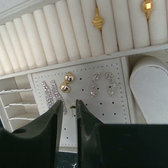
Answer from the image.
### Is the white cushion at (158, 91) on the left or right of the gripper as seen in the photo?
right

